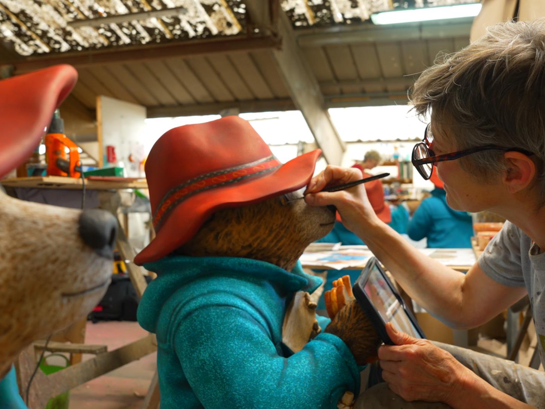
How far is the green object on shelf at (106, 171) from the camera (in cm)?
259.4
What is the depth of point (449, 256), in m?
2.863
